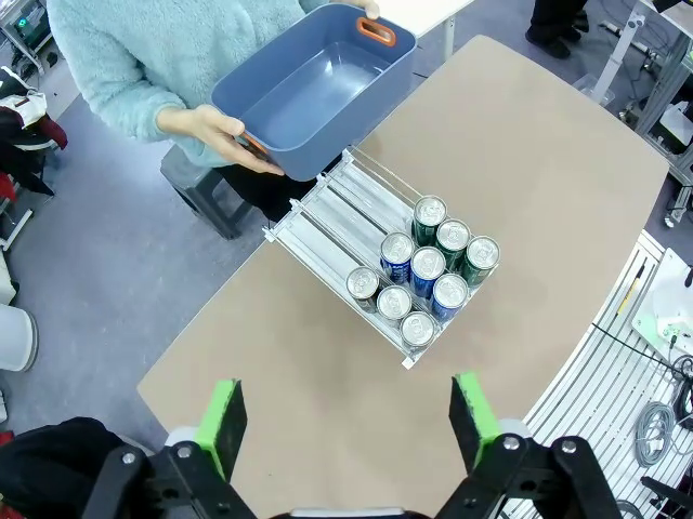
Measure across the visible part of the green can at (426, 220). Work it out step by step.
Actual size: about 4.3 cm
Endpoints: (414, 220), (442, 222)
Size in the image = sqrt((442 - 414)^2 + (222 - 220)^2) = 28 px
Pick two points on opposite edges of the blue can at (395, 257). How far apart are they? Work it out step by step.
Actual size: about 4.3 cm
Endpoints: (382, 255), (410, 260)
Size in the image = sqrt((410 - 382)^2 + (260 - 255)^2) = 28 px
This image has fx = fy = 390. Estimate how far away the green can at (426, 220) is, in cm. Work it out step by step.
Distance = focal length * actual size / size in the image = 390 * 4.3 / 28 = 59.9 cm
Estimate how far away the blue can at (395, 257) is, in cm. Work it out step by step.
Distance = focal length * actual size / size in the image = 390 * 4.3 / 28 = 59.9 cm
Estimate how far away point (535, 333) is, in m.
0.65
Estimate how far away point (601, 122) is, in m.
0.74
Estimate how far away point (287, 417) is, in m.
0.67
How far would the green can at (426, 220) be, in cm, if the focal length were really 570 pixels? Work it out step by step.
Distance = focal length * actual size / size in the image = 570 * 4.3 / 28 = 87.5 cm
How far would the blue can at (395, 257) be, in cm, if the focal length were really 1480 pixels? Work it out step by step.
Distance = focal length * actual size / size in the image = 1480 * 4.3 / 28 = 227.3 cm
